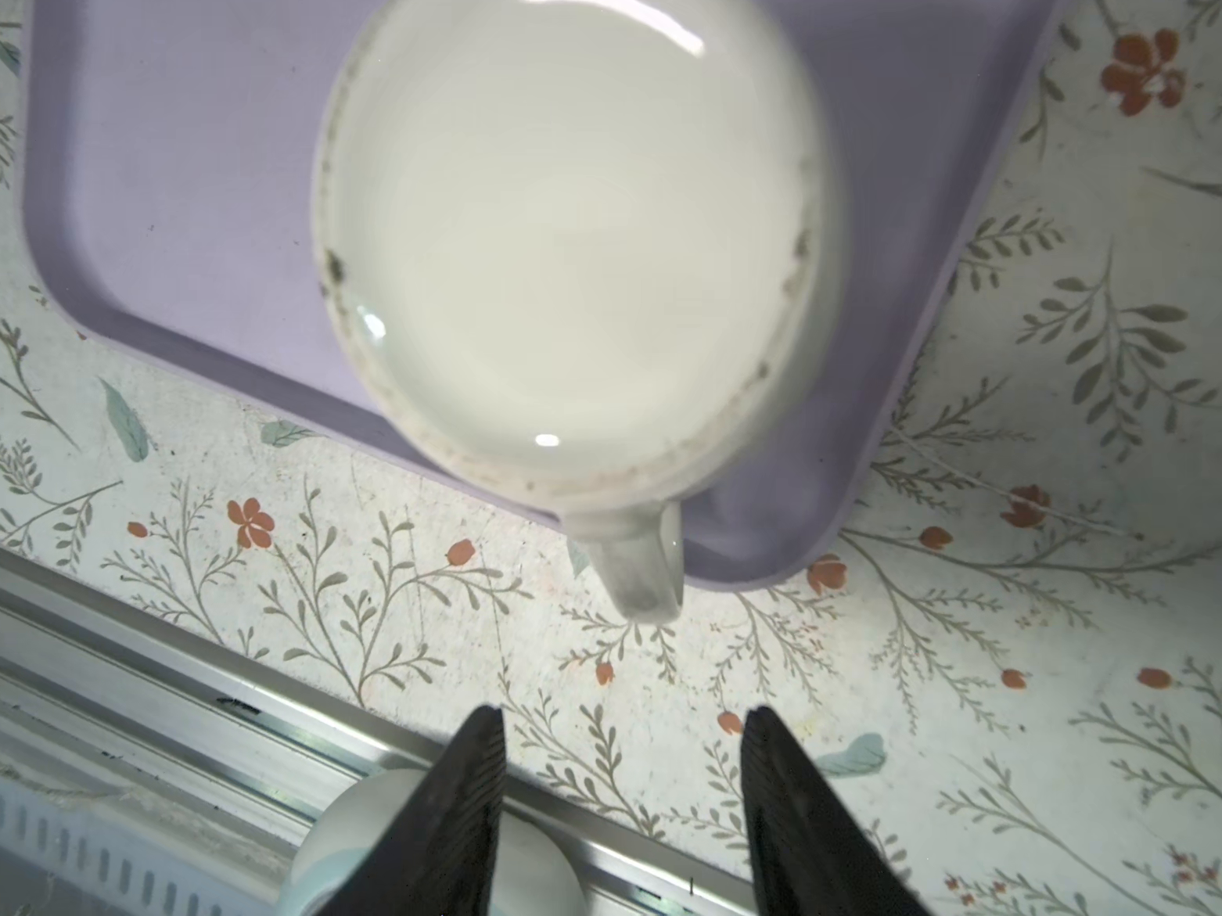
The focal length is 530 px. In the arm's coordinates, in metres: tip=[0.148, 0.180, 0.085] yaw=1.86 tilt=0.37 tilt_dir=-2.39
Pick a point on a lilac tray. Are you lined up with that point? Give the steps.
Lilac tray: at (179, 73)
Spot straight below the gripper: (659, 569)
Error right in the picture ≈ -0.149 m
Error up in the picture ≈ 0.145 m
Picture right, in the arm's axes = (cos(yaw), sin(yaw)) = (cos(1.86), sin(1.86)) = (-0.285, 0.958)
Picture up, in the arm's axes = (-sin(yaw), cos(yaw)) = (-0.958, -0.285)
Move = error right × picture right + error up × picture up = -0.149 × (-0.285, 0.958) + 0.145 × (-0.958, -0.285) = (-0.096, -0.184) m
Target = tip + move = (0.148, 0.180) + (-0.096, -0.184) = (0.052, -0.004) m
Distance to move = √((-0.096)² + (-0.184)²) = 0.208 m
Lined up (within 0.02 m)? 0.208 ≥ 0.02, so no
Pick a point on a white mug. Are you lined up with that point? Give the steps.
White mug: at (581, 229)
Spot straight below the gripper: (659, 569)
Error right in the picture ≈ 0.002 m
Error up in the picture ≈ 0.074 m
Picture right, in the arm's axes = (cos(yaw), sin(yaw)) = (cos(1.86), sin(1.86)) = (-0.285, 0.958)
Picture up, in the arm's axes = (-sin(yaw), cos(yaw)) = (-0.958, -0.285)
Move = error right × picture right + error up × picture up = 0.002 × (-0.285, 0.958) + 0.074 × (-0.958, -0.285) = (-0.071, -0.019) m
Target = tip + move = (0.148, 0.180) + (-0.071, -0.019) = (0.077, 0.161) m
Distance to move = √((-0.071)² + (-0.019)²) = 0.073 m
Lined up (within 0.02 m)? 0.073 ≥ 0.02, so no
